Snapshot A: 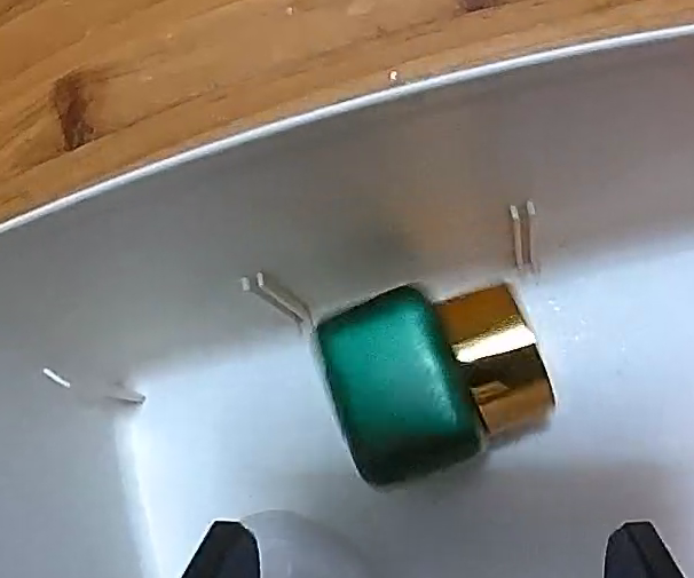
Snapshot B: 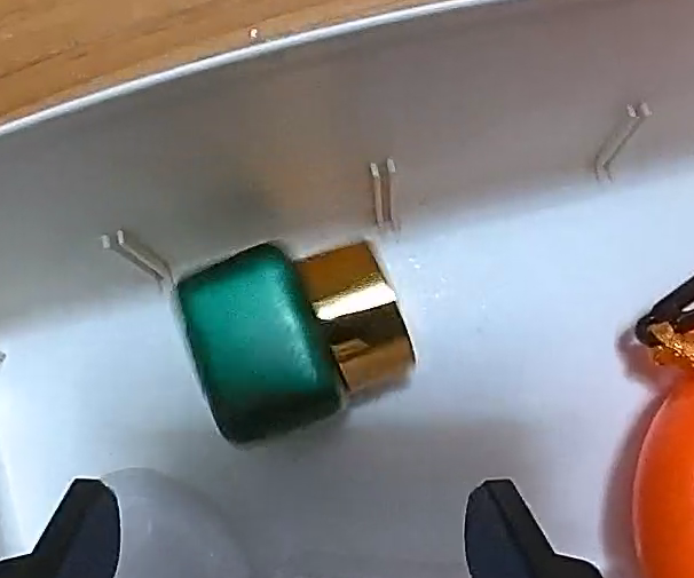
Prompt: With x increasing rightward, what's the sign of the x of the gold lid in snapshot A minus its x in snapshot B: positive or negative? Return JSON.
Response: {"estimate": "positive"}

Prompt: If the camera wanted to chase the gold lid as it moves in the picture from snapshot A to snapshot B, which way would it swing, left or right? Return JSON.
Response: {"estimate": "left"}

